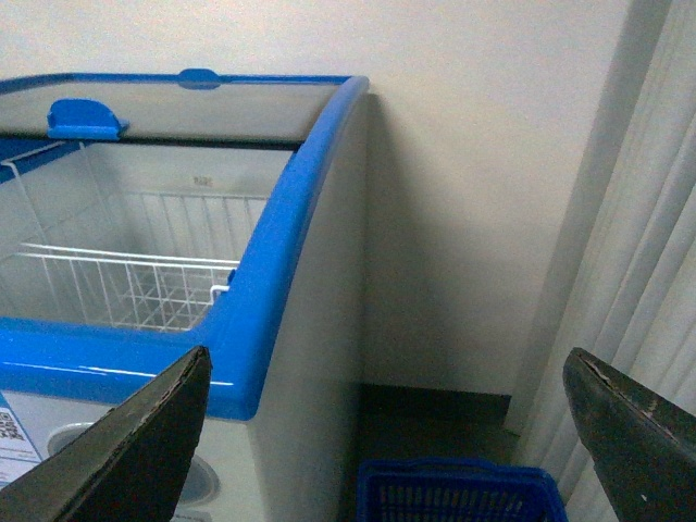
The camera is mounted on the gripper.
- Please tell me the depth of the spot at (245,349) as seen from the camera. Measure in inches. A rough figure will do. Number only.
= 9
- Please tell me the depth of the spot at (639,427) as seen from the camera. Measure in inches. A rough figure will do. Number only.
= 3
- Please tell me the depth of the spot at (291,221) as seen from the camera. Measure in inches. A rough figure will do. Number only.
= 12
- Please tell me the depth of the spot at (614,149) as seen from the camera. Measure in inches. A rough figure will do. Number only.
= 24
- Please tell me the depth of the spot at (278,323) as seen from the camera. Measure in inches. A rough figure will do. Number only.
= 10
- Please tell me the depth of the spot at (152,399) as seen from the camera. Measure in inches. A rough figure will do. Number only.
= 3
